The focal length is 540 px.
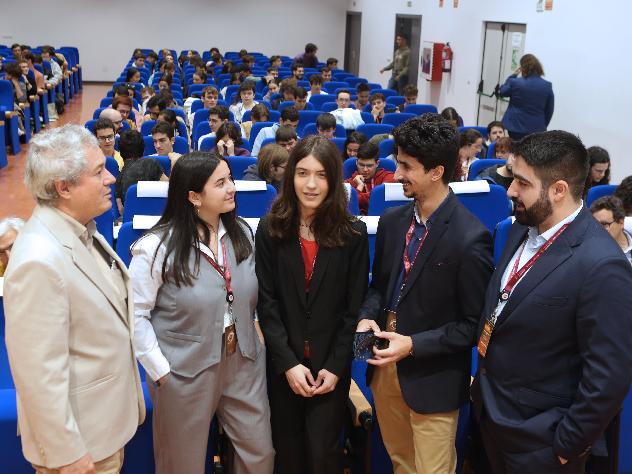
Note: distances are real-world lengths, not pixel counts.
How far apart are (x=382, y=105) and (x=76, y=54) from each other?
1320cm

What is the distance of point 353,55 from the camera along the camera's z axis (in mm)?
18275

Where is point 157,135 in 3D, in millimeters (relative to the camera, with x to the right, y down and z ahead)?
(-1405, -898, 4787)

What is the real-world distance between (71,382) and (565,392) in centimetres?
132

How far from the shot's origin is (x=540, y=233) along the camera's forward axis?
5.20ft

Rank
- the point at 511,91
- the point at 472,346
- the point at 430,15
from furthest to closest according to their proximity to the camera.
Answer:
the point at 430,15 > the point at 511,91 > the point at 472,346

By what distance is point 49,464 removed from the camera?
4.37 feet

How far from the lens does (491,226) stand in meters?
3.67

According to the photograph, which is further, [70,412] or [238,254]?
[238,254]

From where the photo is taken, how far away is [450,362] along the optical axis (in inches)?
68.2

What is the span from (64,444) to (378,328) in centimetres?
94

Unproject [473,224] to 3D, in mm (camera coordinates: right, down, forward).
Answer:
(481, -38, 1657)

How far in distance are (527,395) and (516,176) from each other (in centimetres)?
63

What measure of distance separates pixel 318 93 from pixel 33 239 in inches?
325

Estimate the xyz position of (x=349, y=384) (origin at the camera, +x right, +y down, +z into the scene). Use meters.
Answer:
(0.12, 0.51, 1.89)

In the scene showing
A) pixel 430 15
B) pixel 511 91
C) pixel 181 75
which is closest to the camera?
pixel 511 91

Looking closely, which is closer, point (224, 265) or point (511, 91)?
point (224, 265)

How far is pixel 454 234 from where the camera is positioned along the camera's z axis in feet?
5.37

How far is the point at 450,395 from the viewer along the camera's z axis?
1715 mm

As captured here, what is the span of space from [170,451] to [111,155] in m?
3.70

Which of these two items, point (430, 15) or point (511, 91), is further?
point (430, 15)

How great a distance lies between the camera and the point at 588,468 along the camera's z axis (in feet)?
6.26

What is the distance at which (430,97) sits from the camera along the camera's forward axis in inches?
464
